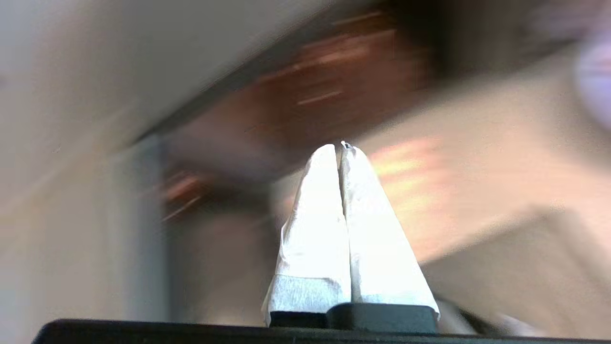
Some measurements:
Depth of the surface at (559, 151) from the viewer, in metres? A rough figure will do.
About 0.36m from the camera.
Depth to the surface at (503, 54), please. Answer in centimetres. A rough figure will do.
It's about 39cm away.
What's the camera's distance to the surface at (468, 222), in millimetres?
381mm.
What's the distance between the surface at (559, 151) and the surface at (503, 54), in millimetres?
My estimate is 137mm.
